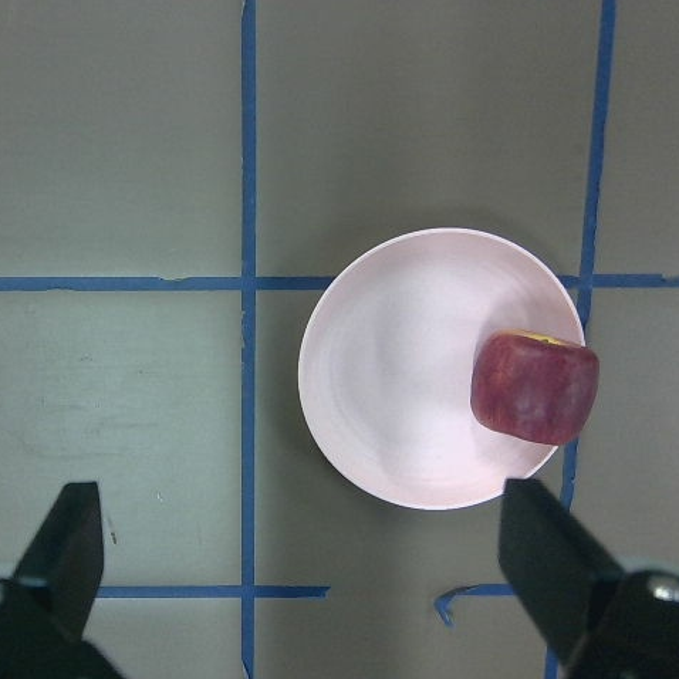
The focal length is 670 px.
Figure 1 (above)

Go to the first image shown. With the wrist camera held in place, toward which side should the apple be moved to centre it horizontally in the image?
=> Left
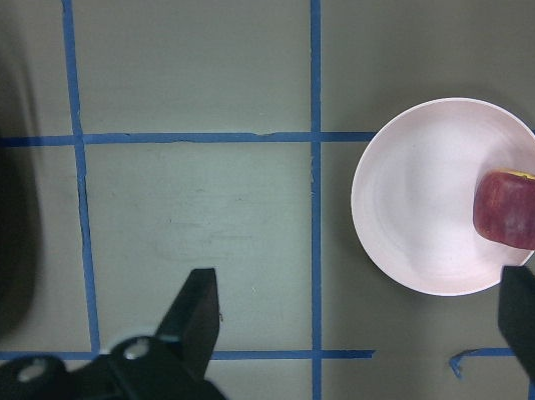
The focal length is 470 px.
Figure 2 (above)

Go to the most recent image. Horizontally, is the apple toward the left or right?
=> Right
